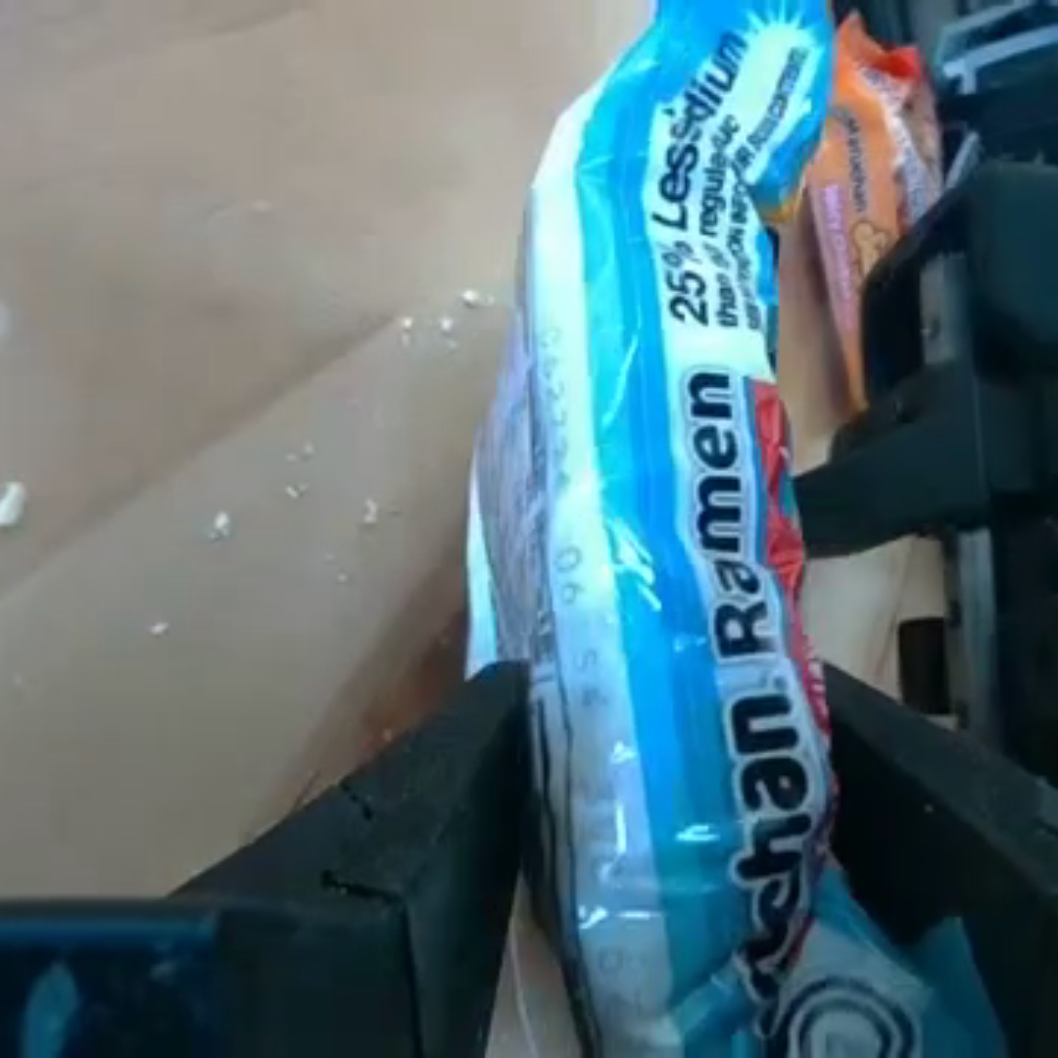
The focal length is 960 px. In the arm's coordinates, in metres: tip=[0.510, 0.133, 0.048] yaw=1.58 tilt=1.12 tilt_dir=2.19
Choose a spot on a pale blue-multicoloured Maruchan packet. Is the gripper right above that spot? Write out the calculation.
Pale blue-multicoloured Maruchan packet: at (636, 542)
Where the gripper would land: (371, 709)
Gap right in the picture ≈ -0.033 m (measured parallel to the ground, though from here the point appears right of the landing spot)
Gap up in the picture ≈ 0.012 m
Picture right, in the arm's axes = (cos(yaw), sin(yaw)) = (cos(1.58), sin(1.58)) = (-0.009, 1.000)
Picture up, in the arm's axes = (-sin(yaw), cos(yaw)) = (-1.000, -0.009)
Move = gap right * picture right + gap up * picture up = -0.033 * (-0.009, 1.000) + 0.012 * (-1.000, -0.009) = (-0.012, -0.033) m
New position = tip + move = (0.510, 0.133) + (-0.012, -0.033) = (0.498, 0.100) m
Distance to move = sqrt((-0.012)^2 + (-0.033)^2) = 0.035 m
Lined up (within 0.02 m)? 0.035 >= 0.02, so no
